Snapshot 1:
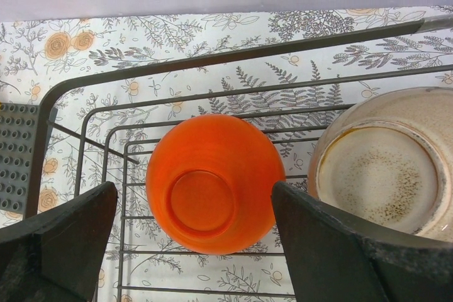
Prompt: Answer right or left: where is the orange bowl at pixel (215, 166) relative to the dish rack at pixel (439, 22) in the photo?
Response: left

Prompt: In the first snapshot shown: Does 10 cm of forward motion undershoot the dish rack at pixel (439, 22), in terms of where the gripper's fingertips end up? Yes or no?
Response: no

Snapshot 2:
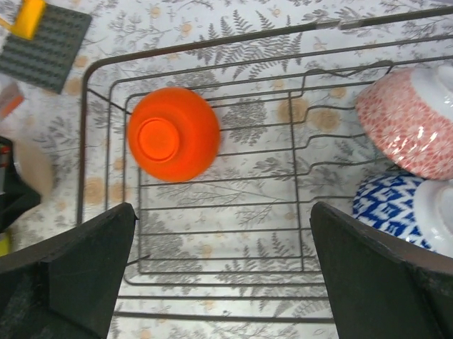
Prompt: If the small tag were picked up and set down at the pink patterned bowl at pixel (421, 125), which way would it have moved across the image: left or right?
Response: right

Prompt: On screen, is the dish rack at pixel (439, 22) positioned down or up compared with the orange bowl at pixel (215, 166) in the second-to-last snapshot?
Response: up

